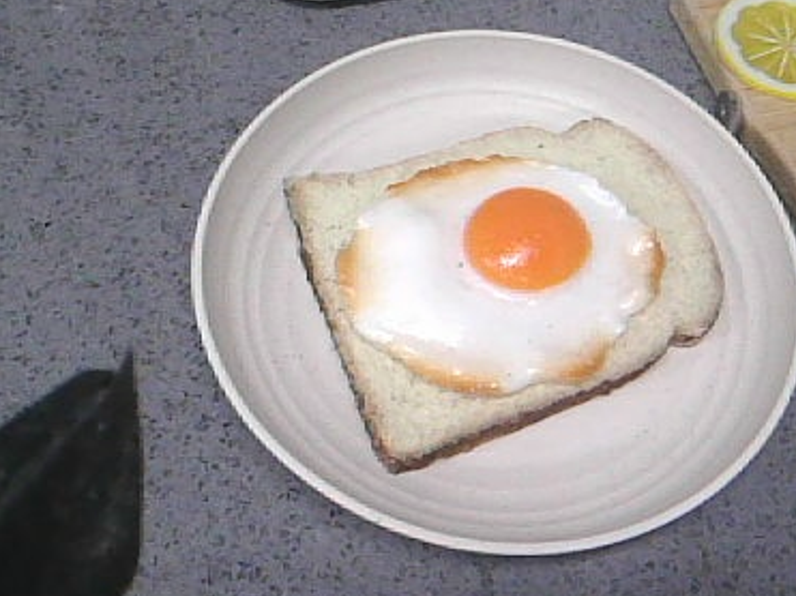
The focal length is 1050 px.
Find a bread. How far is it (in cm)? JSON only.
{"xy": [421, 421], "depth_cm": 31.3}
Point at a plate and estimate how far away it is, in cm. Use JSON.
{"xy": [608, 470], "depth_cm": 32.2}
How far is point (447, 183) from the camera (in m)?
0.357
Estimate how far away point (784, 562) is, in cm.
31.5
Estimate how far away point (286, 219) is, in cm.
36.5
